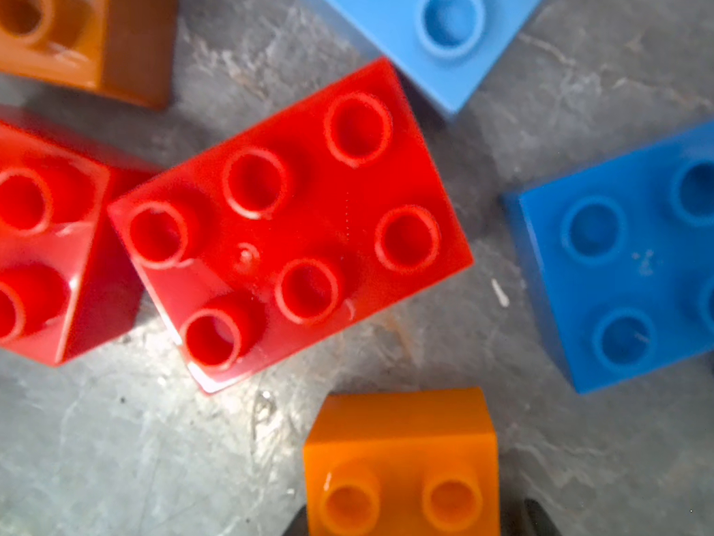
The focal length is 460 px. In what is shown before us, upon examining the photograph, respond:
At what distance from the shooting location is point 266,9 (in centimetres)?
8.6

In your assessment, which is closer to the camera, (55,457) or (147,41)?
(147,41)

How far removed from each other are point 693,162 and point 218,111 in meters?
0.080

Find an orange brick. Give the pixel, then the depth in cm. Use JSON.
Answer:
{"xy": [403, 528], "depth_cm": 7.7}

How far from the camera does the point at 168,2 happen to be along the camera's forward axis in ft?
0.279

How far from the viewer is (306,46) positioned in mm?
86

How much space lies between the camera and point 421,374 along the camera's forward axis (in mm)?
92

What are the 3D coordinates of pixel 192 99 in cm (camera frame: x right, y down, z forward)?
(-3.0, -2.9, 9.0)

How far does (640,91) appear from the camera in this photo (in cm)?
7.8

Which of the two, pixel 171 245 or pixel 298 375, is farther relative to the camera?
pixel 298 375

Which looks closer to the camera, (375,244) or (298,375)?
(375,244)

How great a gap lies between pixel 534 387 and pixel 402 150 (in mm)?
53

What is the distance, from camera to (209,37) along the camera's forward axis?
8.8 cm

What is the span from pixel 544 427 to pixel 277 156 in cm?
7.1

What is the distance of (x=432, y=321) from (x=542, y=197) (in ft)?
0.111

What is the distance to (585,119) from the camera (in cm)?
8.0

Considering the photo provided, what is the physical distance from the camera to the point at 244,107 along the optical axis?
0.089m

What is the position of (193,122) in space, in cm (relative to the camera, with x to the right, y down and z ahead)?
(-3.0, -2.5, 9.1)
